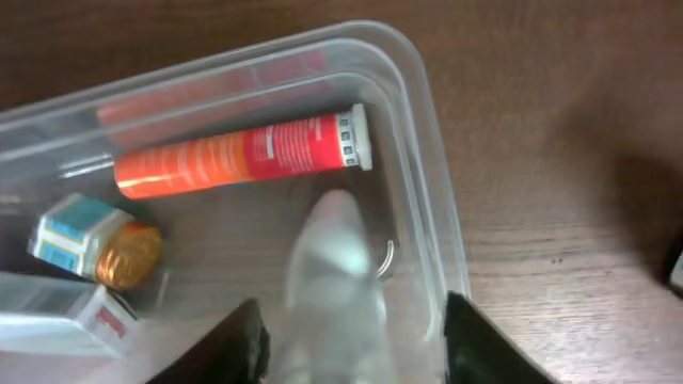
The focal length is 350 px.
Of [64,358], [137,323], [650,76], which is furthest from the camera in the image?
[64,358]

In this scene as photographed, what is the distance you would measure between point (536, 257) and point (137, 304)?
25.4cm

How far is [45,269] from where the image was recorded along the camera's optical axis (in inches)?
8.55

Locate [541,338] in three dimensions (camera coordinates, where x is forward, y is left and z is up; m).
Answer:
(0.209, -0.124, -0.090)

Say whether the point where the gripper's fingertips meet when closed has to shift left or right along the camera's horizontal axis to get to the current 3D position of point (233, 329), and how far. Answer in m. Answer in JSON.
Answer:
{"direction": "left", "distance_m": 0.022}

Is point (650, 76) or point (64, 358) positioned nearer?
point (650, 76)

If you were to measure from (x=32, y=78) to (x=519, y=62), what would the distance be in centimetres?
29.2

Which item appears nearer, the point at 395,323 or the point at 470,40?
the point at 470,40

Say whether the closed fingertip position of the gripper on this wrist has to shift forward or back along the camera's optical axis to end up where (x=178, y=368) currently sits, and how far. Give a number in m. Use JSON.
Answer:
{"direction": "back", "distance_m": 0.035}

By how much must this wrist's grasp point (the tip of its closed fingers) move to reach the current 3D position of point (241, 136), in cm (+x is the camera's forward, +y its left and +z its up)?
(8.4, 5.0, 6.3)

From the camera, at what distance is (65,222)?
0.179 meters

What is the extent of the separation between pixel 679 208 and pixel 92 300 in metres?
0.326

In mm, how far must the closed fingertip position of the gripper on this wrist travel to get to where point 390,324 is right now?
135

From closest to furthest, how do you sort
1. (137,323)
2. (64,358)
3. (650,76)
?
(650,76) → (137,323) → (64,358)

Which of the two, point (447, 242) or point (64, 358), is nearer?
point (447, 242)

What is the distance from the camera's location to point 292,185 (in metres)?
0.209

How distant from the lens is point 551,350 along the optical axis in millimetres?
210

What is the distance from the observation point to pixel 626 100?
7.44 inches

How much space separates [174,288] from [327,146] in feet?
0.469

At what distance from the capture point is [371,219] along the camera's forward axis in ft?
0.683

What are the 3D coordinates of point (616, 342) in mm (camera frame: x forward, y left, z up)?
(206, -167, -92)

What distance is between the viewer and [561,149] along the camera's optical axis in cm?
19.5

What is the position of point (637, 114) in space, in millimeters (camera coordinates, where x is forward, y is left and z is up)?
(189, -165, 42)

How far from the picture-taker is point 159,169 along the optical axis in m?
0.181

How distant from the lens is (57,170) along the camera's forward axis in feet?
0.721

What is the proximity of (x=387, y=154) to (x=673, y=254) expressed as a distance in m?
0.174

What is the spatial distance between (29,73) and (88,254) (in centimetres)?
12.9
